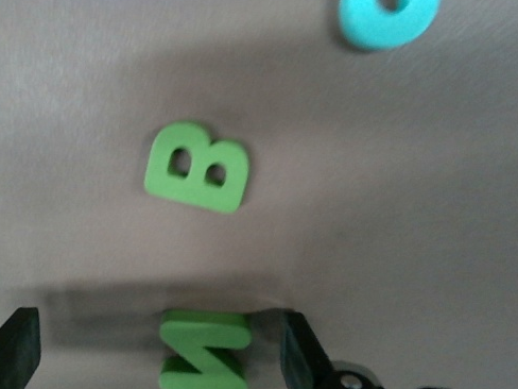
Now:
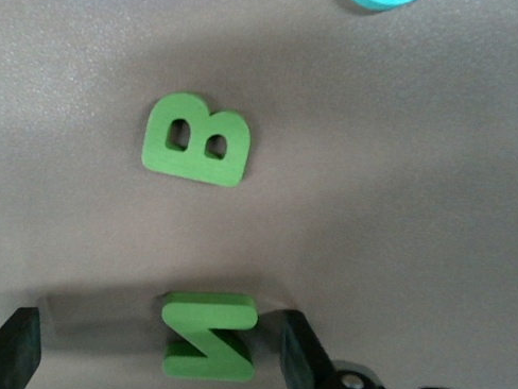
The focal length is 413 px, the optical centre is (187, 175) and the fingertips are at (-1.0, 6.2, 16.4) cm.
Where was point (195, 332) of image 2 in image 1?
[191, 349]
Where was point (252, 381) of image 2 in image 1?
out of view
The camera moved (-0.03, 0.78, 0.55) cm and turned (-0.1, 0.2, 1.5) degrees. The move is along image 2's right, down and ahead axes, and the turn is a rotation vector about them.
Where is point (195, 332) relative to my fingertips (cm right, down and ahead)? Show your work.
In image 1: (191, 349)
Lens distortion: small
Corrected for the turn = (191, 349) rotated by (0.1, -0.2, -1.5) degrees = (194, 348)
Parallax in y = 348 - 332 = 16 px
Pixels from centre = 348 - 175 = 173 px
Depth = (focal length · move down - pixels from centre · move ahead) / parallax = (413 · 0.78 - 173 · 0.55) / 16 = (322.14 - 95.15) / 16 = 226.99 / 16 = 14.2 cm
Right of the camera = (x - centre x) · depth / focal length = (195 - 187) · 14.2 / 413 = 0.3 cm
Down from the camera = (y - centre y) · depth / focal length = (332 - 175) · 14.2 / 413 = 5.4 cm
Offset = (right, down, depth) - fingertips = (0.3, 5.4, 14.2) - (-1.0, 6.2, 16.4) = (1.3, -0.8, -2.2) cm
If I closed now, would that point be between the fingertips? yes
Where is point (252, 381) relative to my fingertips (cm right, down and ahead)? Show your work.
In image 1: out of view, so can't triangulate
Estimated depth ≈ 15.0 cm
Right of the camera = (x - centre x) · depth / focal length = (252 - 187) · 15.0 / 413 = 2.4 cm
Down from the camera = (y - centre y) · depth / focal length = (381 - 175) · 15.0 / 413 = 7.5 cm
Offset = (right, down, depth) - fingertips = (2.4, 7.5, 15.0) - (-1.0, 6.2, 16.4) = (3.4, 1.3, -1.4) cm
If I closed now, would that point be between the fingertips? maybe
